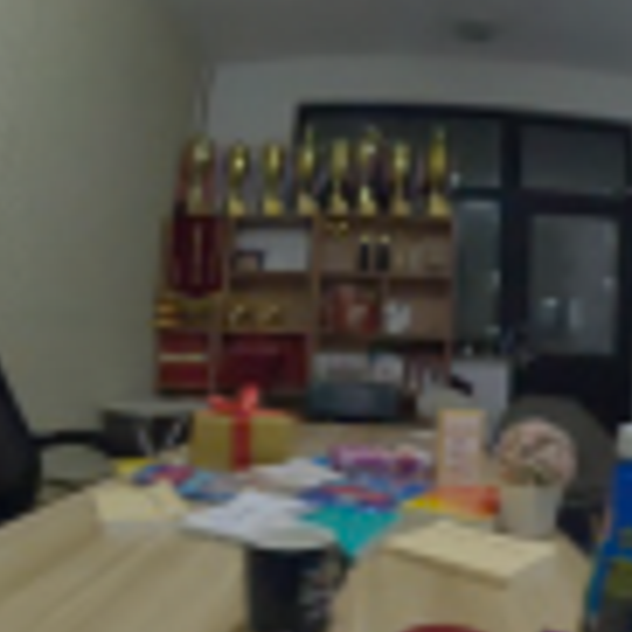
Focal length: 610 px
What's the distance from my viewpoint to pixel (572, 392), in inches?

143 in.

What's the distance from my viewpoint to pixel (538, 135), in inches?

148 in.

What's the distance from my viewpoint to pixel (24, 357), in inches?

94 in.

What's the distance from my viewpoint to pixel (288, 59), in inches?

159 in.

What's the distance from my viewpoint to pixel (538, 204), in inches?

147 in.

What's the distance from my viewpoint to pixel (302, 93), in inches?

159 in.

